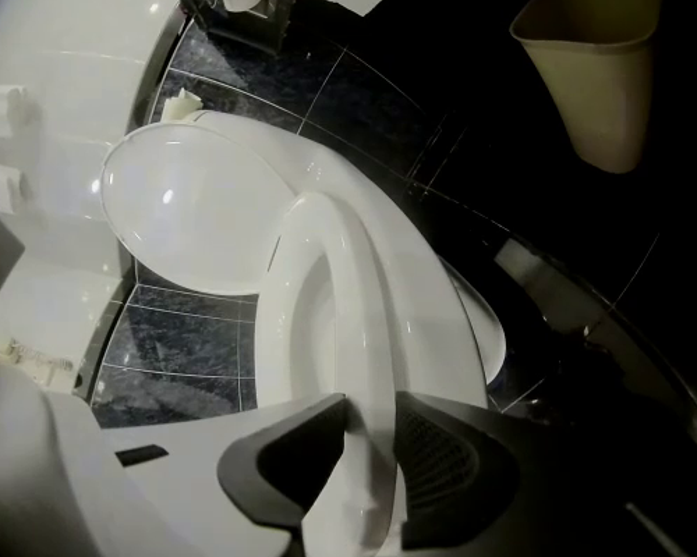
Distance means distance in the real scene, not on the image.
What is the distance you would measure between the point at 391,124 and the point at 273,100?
0.347 meters

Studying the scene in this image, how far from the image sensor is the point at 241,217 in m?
0.387

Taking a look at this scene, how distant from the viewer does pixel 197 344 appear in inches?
23.01

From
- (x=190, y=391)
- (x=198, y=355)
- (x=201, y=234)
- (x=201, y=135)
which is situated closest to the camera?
(x=201, y=135)

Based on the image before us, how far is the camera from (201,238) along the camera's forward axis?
1.314 ft

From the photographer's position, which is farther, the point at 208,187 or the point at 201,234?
the point at 201,234

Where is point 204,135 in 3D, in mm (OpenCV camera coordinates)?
(-253, -245, 291)

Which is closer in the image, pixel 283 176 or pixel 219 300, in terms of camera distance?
pixel 283 176

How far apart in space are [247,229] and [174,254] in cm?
19.2

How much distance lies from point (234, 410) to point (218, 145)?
2.048 feet

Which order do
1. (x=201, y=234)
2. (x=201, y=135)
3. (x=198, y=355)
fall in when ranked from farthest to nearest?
(x=198, y=355), (x=201, y=234), (x=201, y=135)

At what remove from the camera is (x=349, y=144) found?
57.6 cm

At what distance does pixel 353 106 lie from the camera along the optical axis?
0.510 metres

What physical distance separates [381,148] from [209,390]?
88.3cm

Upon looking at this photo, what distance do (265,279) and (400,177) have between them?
564mm

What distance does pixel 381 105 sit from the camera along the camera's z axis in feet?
1.711

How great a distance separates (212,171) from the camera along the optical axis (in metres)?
0.333

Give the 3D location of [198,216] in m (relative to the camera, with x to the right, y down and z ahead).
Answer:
(-0.303, -0.125, 0.376)

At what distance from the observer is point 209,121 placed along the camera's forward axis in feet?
0.952

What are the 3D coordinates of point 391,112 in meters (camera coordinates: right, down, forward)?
(0.119, -0.511, 0.540)

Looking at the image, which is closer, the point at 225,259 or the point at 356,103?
the point at 225,259

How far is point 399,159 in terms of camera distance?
2.107 feet

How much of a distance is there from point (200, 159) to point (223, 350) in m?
0.554
